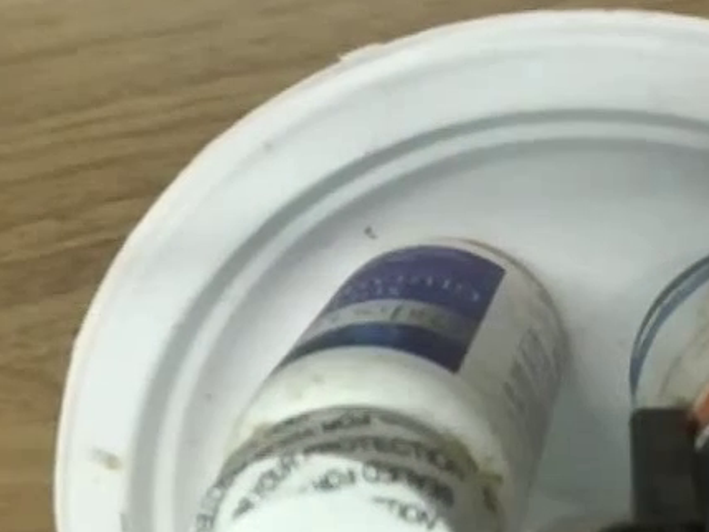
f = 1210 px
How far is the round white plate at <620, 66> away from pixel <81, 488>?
13.2cm

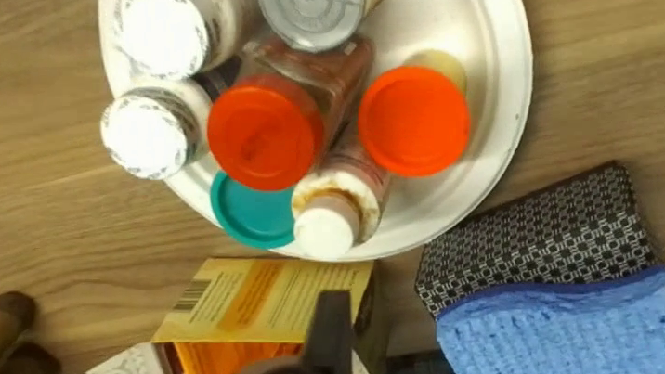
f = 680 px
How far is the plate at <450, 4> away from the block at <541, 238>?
12.0cm

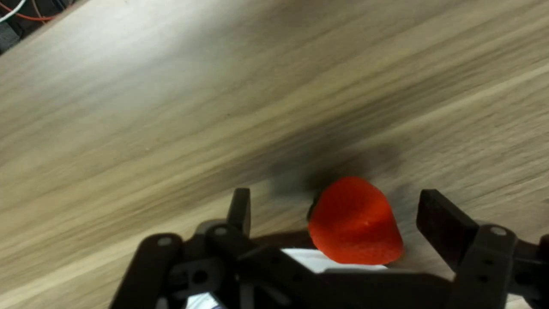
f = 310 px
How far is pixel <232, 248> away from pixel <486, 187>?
15.5cm

